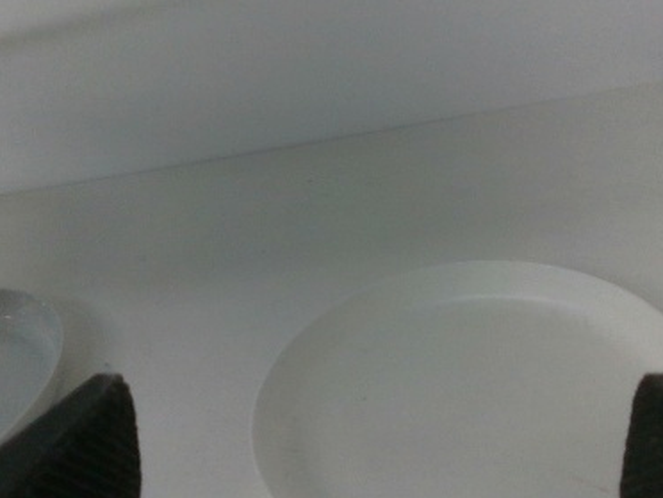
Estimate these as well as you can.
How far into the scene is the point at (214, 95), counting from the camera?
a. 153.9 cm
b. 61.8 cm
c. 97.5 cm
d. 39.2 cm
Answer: b
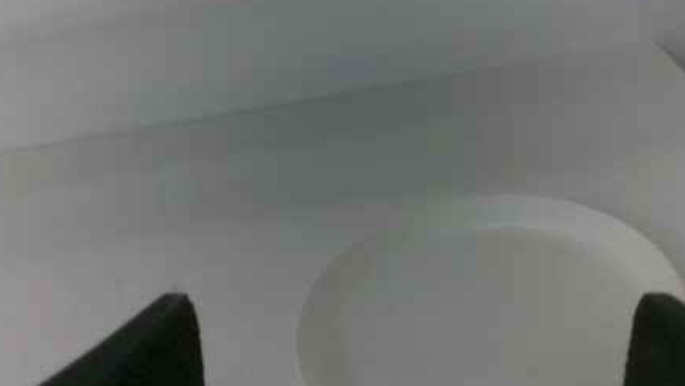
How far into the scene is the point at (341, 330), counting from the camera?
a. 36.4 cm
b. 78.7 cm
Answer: a
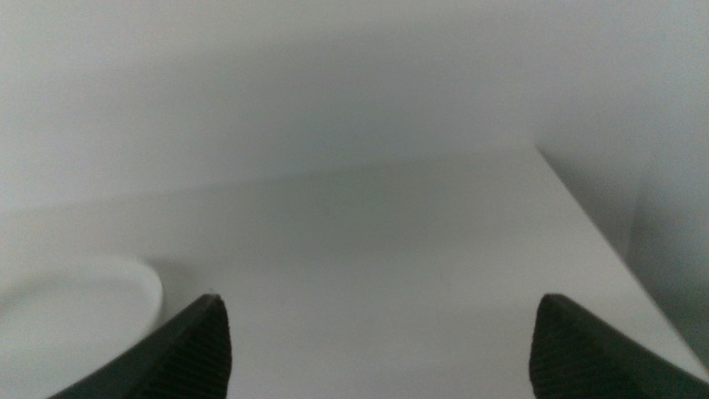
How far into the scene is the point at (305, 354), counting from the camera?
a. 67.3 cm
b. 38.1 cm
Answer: b
